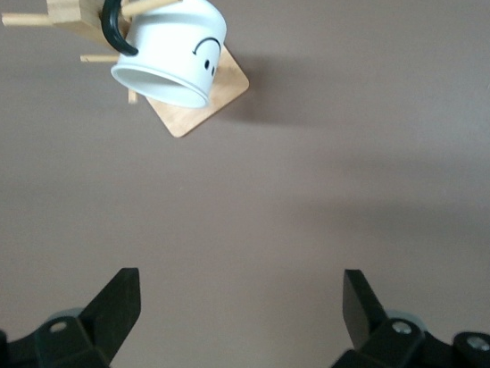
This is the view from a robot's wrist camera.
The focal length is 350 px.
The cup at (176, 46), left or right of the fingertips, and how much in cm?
6.4 centimeters left

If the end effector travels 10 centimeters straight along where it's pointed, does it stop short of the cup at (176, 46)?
yes

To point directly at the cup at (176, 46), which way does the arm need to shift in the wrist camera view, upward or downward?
up

